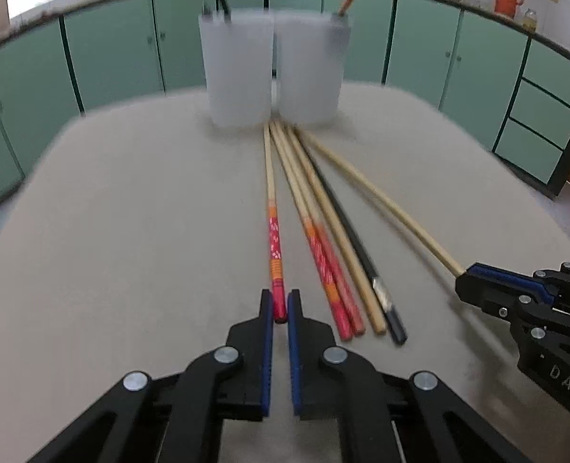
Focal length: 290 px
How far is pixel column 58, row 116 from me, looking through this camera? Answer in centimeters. 102.9 cm
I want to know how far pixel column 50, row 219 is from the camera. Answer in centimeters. 20.0 cm
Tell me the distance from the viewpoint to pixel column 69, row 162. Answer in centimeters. 26.4 cm
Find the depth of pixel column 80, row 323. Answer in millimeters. 139 mm
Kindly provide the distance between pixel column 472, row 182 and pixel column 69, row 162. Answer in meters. 0.440 m
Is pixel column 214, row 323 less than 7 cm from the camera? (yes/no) no
